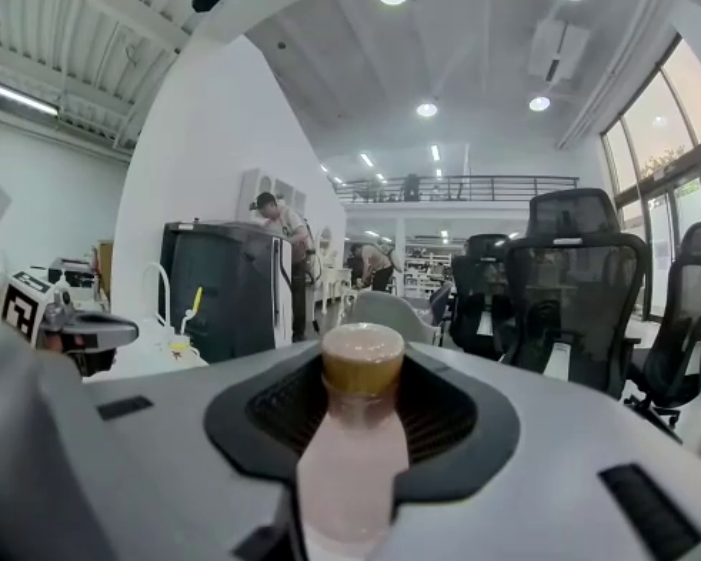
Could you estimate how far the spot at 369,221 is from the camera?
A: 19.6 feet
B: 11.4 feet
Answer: A
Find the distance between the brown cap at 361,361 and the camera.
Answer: 0.3 feet
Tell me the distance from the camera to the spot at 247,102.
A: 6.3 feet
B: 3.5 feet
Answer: A
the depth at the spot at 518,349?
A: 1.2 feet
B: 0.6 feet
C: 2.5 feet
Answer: C
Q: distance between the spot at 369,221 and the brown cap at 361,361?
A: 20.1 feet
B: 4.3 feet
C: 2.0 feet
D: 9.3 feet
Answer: A
